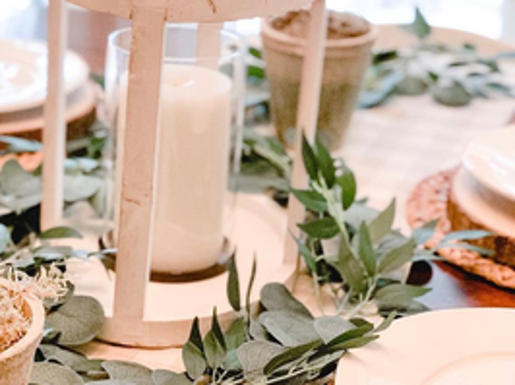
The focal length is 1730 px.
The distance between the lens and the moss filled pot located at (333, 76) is 1.78 meters.
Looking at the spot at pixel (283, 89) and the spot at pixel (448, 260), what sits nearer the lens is the spot at pixel (448, 260).
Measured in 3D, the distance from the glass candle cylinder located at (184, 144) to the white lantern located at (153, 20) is 0.18 meters.
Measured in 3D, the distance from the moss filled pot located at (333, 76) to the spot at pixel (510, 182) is 0.28 meters.
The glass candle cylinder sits 1.48 meters from the camera.
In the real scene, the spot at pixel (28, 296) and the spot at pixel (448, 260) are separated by 0.49 meters, point to point.
